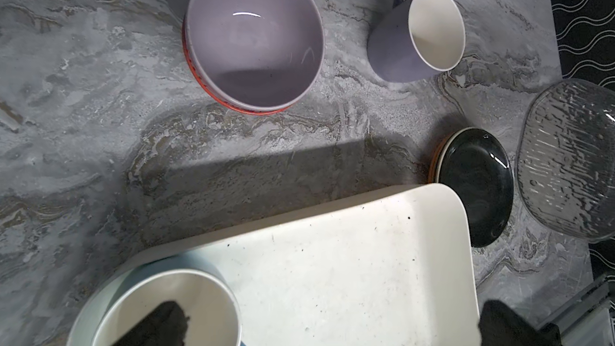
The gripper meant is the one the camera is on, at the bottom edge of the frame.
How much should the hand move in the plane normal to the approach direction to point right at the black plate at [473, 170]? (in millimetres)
Right by 211 mm and down by 157 mm
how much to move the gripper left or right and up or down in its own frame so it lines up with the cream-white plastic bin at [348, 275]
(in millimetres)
Right by 21 mm and down by 209 mm
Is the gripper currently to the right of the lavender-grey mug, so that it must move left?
No
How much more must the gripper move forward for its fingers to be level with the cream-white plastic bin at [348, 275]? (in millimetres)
~199 mm
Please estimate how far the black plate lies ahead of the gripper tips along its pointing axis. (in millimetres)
~329 mm
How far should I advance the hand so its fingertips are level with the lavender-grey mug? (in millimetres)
~282 mm
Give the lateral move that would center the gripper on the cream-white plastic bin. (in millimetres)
Right by 21 mm
